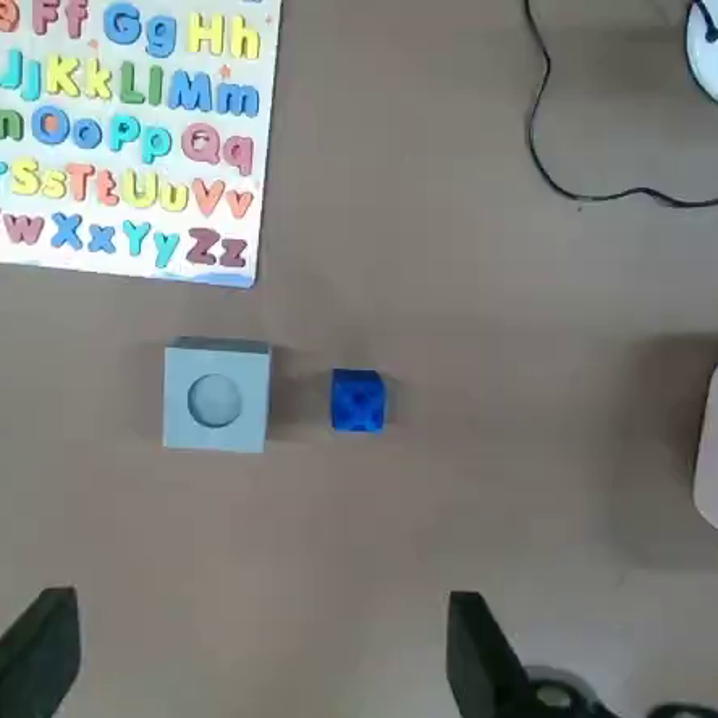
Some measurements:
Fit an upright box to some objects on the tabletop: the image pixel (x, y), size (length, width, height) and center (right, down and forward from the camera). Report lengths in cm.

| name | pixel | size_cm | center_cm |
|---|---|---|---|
| dark blue cube | [358, 397] | [4.6, 4.6, 8.3] | [-0.4, 3.5, 59.1] |

